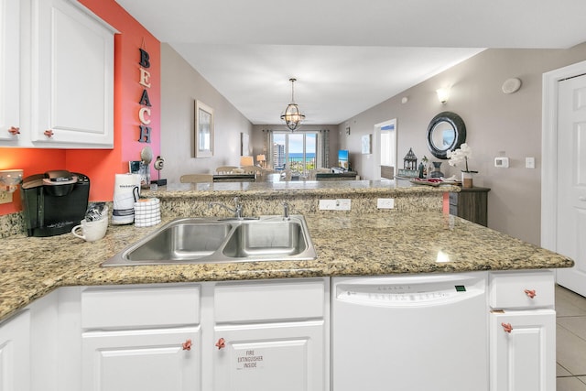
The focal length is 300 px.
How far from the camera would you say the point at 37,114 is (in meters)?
1.15

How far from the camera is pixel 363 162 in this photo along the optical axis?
7777 millimetres

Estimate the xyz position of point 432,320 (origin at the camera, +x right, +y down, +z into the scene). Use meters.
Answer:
(0.48, 0.43, 1.01)

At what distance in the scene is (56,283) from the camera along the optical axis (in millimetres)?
885

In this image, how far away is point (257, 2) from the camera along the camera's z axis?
1.75 metres

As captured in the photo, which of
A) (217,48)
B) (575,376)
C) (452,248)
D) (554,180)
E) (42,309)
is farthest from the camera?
(217,48)

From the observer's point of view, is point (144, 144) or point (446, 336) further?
point (144, 144)

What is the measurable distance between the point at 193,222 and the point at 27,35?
1014mm

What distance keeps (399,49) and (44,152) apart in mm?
3335

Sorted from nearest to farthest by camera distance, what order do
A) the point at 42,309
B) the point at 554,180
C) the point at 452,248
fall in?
the point at 42,309, the point at 452,248, the point at 554,180

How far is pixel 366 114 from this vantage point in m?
7.33

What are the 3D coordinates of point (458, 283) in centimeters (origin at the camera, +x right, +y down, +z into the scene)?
(58, 31, 104)

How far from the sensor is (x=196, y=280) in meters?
0.93

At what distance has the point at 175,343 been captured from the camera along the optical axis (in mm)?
956

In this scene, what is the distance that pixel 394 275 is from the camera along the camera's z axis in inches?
40.2

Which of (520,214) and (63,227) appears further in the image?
(520,214)

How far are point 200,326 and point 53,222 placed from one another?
3.18 feet

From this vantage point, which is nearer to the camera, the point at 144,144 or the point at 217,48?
the point at 144,144

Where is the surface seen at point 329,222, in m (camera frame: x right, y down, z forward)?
(0.19, 0.15, 1.57)

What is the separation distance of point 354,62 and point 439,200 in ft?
8.34

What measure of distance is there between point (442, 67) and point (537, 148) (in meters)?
1.72

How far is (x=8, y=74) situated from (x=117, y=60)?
69 centimetres

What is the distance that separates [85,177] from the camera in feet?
4.99
